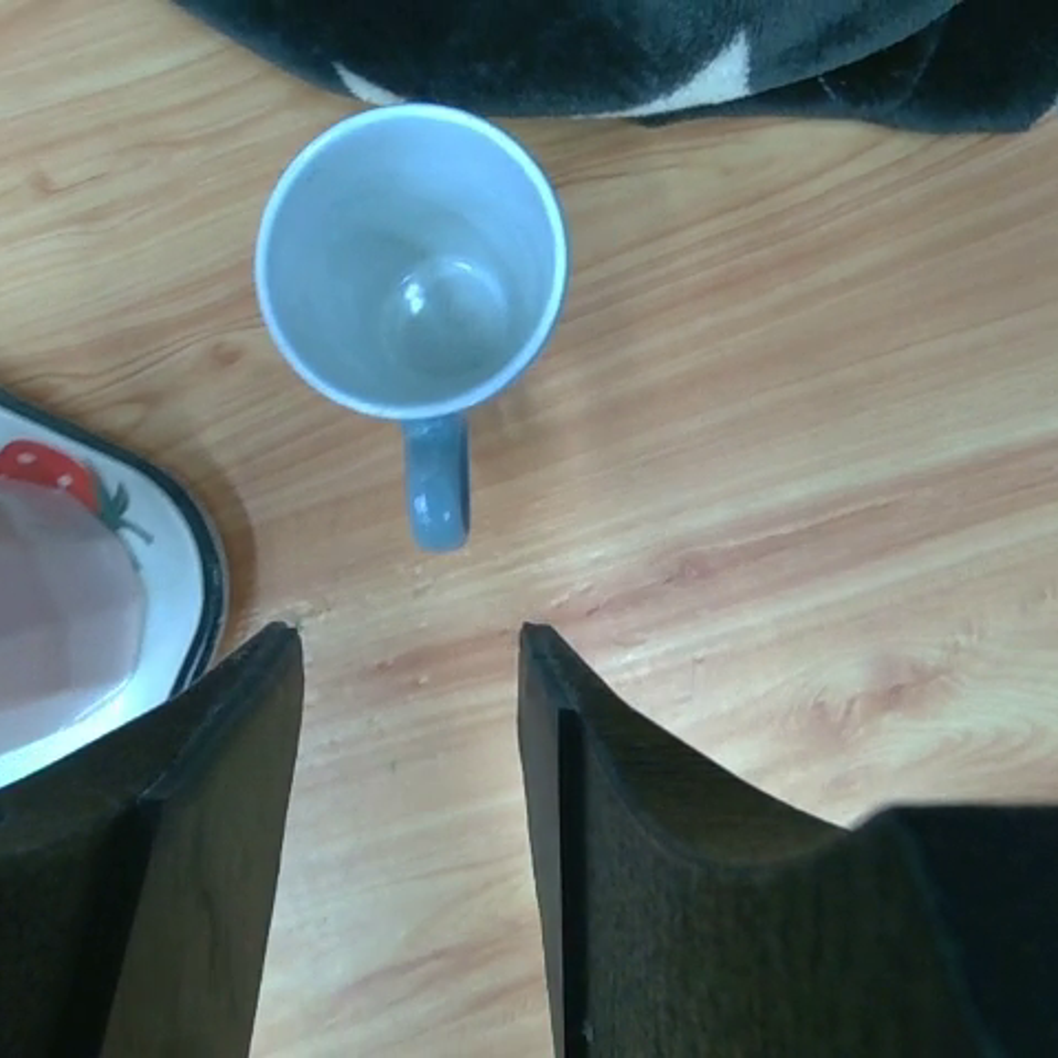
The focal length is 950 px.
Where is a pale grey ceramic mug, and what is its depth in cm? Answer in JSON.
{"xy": [411, 263], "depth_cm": 28.3}
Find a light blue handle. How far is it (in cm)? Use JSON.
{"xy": [437, 435], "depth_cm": 22.7}
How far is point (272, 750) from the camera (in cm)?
12.0
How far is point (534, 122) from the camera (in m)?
0.291
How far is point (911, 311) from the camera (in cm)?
28.1
